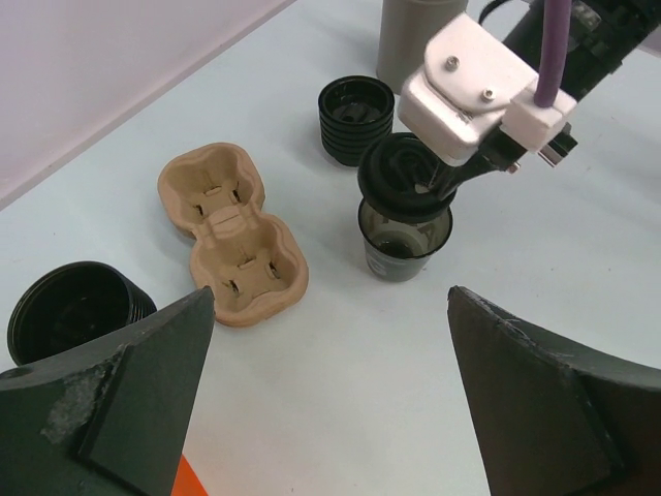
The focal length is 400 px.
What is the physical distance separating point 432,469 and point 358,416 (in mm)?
80

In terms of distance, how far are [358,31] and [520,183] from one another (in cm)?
35.9

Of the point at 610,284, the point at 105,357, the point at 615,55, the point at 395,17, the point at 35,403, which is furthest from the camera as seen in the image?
the point at 395,17

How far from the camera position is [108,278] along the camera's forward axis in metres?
0.325

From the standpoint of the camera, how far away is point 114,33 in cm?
51.3

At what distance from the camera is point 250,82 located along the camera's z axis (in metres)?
0.595

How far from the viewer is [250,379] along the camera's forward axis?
40.3cm

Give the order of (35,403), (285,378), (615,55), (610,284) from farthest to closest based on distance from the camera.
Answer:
(610,284) → (285,378) → (615,55) → (35,403)

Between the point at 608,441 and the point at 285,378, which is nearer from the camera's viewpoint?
the point at 608,441

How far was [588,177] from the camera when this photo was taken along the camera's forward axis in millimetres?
510

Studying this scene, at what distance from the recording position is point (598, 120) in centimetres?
55.4

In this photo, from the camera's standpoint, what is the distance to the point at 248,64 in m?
0.613

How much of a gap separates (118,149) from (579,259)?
0.598 metres

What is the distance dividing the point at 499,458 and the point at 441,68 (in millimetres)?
148

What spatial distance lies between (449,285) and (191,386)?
36.3 cm

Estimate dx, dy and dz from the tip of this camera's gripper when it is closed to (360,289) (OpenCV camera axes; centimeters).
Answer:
(3.1, 2.5, 29.5)

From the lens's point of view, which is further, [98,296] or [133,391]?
[98,296]

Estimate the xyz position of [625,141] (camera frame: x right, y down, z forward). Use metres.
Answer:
(0.392, -0.148, 0.537)

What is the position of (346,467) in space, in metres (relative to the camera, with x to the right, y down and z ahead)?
(0.011, 0.198, 0.367)

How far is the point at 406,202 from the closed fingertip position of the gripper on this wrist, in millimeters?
207

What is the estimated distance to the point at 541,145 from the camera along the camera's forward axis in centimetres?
15.5

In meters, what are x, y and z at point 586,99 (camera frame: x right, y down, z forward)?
(0.360, -0.216, 0.572)

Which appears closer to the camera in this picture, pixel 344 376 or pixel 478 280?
pixel 344 376

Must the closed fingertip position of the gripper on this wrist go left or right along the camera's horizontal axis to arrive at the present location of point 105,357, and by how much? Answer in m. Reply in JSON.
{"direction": "left", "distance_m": 0.047}

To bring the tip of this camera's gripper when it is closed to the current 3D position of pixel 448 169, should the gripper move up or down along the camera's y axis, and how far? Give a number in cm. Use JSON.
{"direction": "up", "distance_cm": 7.7}

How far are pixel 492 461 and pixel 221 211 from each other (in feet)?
1.189

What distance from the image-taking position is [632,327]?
42.1 centimetres
